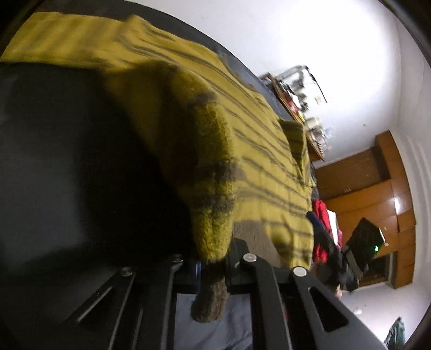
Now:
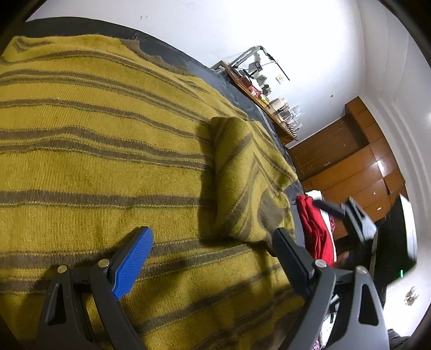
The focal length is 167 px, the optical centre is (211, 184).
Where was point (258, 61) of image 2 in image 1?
[301, 79]
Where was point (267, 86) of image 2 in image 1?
[305, 104]
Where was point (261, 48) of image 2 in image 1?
[306, 67]
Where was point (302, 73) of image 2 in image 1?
[340, 99]
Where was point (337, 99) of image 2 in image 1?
[368, 129]
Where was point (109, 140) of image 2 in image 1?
[244, 137]
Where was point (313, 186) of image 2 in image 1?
[330, 207]
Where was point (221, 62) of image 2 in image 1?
[268, 74]
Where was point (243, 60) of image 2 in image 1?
[288, 76]
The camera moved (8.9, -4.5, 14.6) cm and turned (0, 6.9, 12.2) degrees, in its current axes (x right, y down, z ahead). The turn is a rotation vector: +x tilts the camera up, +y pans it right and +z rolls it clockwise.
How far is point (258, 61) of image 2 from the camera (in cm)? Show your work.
Same point in image 1: (301, 79)
Lens distortion: too large to triangulate
Depth ≈ 145.2 cm
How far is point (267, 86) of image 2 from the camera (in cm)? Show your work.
Same point in image 1: (305, 104)
Lens distortion: too large to triangulate
Depth ≈ 179.5 cm
